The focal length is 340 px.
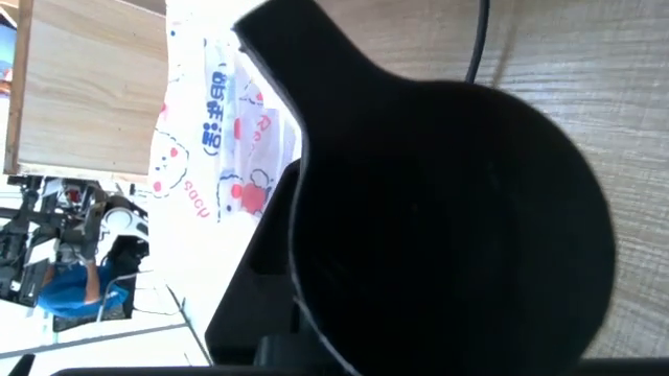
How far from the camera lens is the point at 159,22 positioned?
634 millimetres

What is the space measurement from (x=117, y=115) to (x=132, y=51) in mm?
122

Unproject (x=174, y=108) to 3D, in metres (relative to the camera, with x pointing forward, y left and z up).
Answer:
(0.394, 0.186, 0.090)

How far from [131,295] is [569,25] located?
9.565 feet

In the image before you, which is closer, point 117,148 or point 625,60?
point 625,60

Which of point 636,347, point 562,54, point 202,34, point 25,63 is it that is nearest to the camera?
point 636,347

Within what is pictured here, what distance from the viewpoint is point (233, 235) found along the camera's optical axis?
367 mm

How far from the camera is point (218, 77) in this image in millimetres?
414

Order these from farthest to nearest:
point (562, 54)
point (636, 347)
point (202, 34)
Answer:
1. point (202, 34)
2. point (562, 54)
3. point (636, 347)

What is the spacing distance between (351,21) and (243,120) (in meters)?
0.174

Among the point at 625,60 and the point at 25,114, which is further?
the point at 25,114

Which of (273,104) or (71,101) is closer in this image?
(273,104)

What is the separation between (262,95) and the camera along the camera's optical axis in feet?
1.331

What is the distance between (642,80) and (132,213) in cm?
185.7

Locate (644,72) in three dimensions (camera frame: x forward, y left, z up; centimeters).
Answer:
(14.7, -13.3, 4.9)

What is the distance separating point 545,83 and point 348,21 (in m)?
0.194

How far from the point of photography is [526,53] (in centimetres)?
18.7

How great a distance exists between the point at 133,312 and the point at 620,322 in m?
2.920

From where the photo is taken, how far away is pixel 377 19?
286 mm

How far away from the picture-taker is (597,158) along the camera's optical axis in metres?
0.156

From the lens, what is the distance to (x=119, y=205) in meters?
1.600

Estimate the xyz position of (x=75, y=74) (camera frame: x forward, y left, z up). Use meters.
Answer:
(0.598, 0.457, 0.197)

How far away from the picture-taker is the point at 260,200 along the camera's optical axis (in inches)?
15.48
